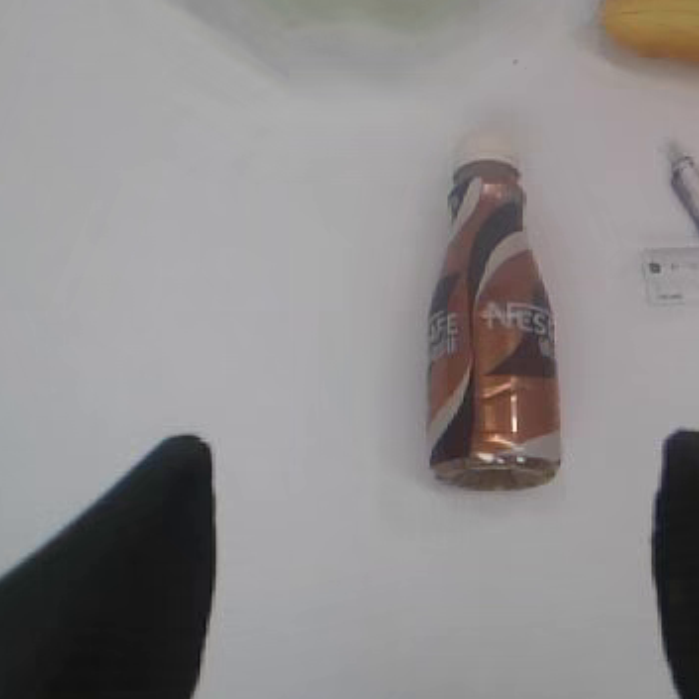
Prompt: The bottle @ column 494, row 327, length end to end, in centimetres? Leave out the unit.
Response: 15.4

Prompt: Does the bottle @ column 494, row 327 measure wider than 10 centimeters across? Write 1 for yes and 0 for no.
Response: 0

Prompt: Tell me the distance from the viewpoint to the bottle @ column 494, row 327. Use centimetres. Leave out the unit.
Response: 41.3

